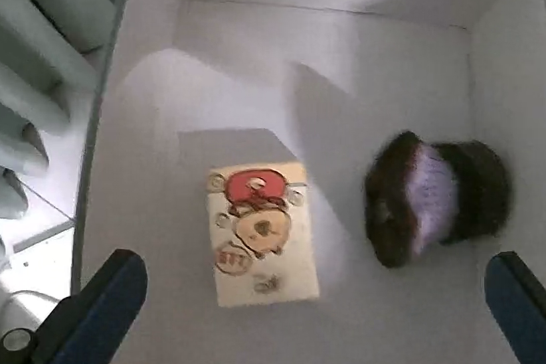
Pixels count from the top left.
[INFO] the small printed card breadth (millimeters): 50
[INFO] distance between the small printed card near (256, 204) and the white open-topped box near (308, 30) (millimeters): 115
[INFO] object length the small printed card (millimeters): 72
[INFO] the white open-topped box depth value (millimeters): 253
